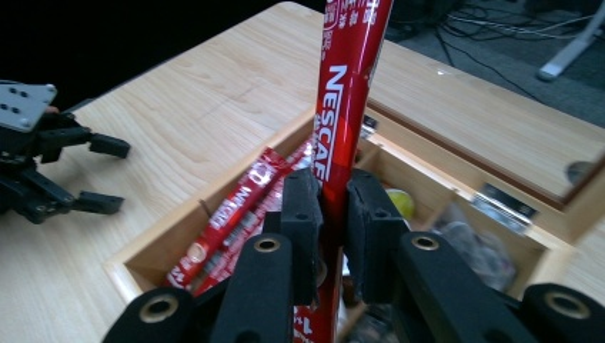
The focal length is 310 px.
**Need the closer of pixel [298, 213] and pixel [522, 40] to the camera.**
pixel [298, 213]

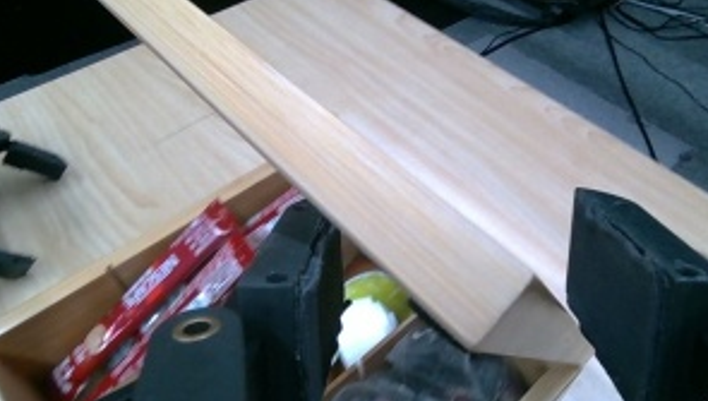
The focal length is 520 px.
**Need the closer of pixel [330, 42] and pixel [610, 8] to the camera.**
pixel [330, 42]

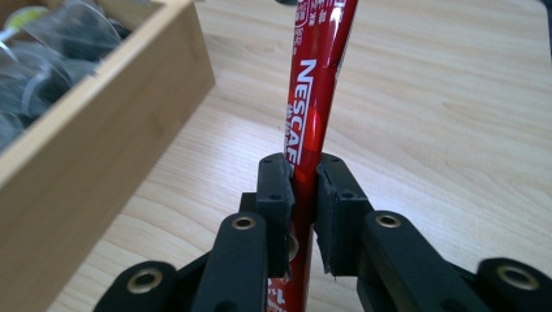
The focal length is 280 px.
**Need the closer of pixel [428, 133] and pixel [190, 226] to the camera.**
pixel [190, 226]

